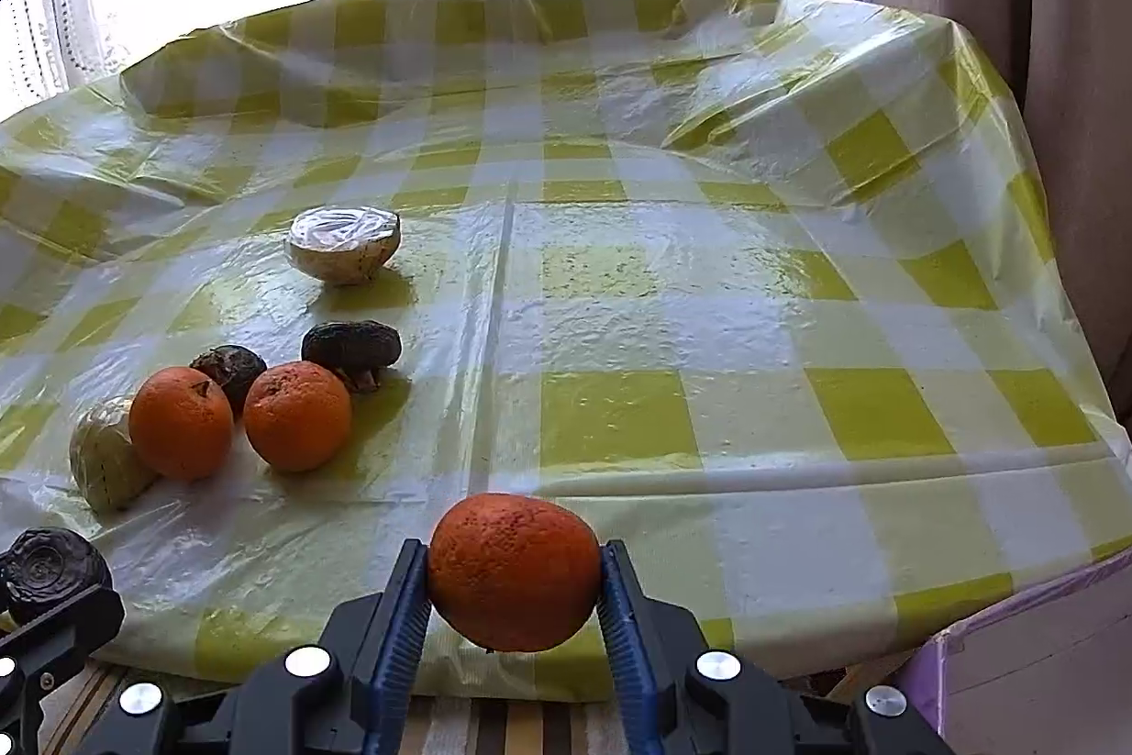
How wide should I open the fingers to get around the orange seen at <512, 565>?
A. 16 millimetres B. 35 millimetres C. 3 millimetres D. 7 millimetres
B

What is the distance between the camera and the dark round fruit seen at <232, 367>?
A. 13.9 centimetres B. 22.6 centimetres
B

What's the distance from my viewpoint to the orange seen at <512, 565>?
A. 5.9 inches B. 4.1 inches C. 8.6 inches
B

